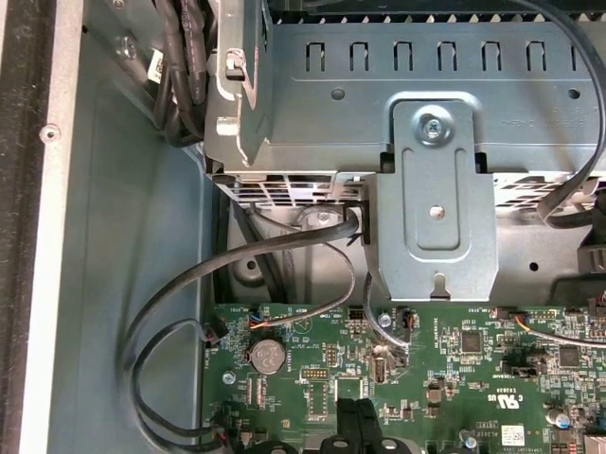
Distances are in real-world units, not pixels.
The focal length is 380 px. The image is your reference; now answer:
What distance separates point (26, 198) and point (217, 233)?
0.533 feet

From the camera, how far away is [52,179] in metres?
0.091

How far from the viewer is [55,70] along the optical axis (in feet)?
0.306

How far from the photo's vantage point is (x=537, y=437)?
8.62 inches

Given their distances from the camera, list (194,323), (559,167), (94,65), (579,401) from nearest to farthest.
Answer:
(94,65), (559,167), (194,323), (579,401)

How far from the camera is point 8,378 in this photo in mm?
85

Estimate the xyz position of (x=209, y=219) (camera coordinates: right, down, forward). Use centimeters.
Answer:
(-6.0, -0.7, 24.4)

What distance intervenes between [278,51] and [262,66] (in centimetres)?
3.3

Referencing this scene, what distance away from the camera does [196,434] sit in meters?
0.170

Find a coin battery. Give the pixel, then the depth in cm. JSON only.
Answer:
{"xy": [266, 357], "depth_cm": 22.3}

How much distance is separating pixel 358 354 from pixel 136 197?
0.154 meters

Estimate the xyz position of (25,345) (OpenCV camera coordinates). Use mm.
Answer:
(-64, 27, 86)

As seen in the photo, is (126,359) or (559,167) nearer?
(126,359)

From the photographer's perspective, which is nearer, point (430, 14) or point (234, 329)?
point (430, 14)

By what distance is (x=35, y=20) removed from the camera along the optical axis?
0.307 feet

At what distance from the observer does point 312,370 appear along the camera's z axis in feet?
0.745

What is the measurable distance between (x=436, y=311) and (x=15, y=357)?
20.7cm

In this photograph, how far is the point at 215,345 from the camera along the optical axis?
0.228m

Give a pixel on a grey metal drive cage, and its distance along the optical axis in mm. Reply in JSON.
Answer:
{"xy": [406, 113], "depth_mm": 159}
